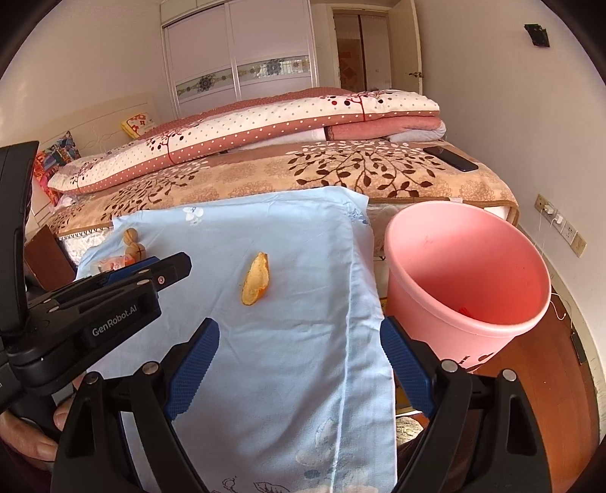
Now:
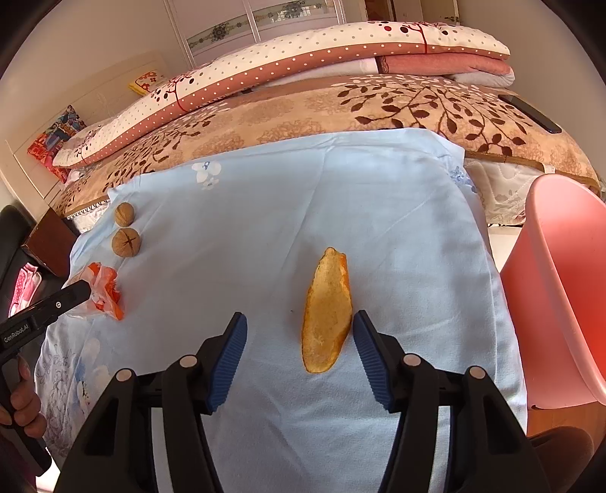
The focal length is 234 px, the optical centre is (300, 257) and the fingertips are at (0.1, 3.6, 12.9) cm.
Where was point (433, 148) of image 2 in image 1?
[340, 198]
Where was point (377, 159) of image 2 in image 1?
[300, 208]
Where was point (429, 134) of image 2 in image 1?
[340, 190]
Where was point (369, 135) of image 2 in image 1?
[299, 193]
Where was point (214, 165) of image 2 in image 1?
[198, 210]
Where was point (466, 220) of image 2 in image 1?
[345, 237]
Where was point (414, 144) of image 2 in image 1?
[328, 197]
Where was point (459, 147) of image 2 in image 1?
[366, 196]
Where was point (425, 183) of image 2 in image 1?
[327, 220]
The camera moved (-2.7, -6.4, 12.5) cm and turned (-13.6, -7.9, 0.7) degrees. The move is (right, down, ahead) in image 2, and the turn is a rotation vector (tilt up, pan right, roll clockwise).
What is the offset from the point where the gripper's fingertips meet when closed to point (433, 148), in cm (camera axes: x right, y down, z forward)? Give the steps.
Same point in image 1: (340, 198)
Lens distortion: too large to triangulate
Depth ≈ 19.6 cm
Right of the camera ≈ 13.8 cm
Down from the camera ≈ -11.4 cm
Offset = (right, down, depth) − fingertips = (13.8, -11.4, 19.6) − (0.1, 3.6, 12.9) = (13.7, -15.0, 6.7) cm
Between the fingers? no
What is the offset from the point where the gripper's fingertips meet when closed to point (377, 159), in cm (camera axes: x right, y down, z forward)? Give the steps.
Same point in image 1: (300, 208)
Lens distortion: too large to triangulate
Depth ≈ 20.1 cm
Right of the camera ≈ 7.3 cm
Down from the camera ≈ -9.4 cm
Offset = (right, down, depth) − fingertips = (7.3, -9.4, 20.1) − (0.1, 3.6, 12.9) = (7.2, -13.0, 7.2) cm
Between the fingers? no
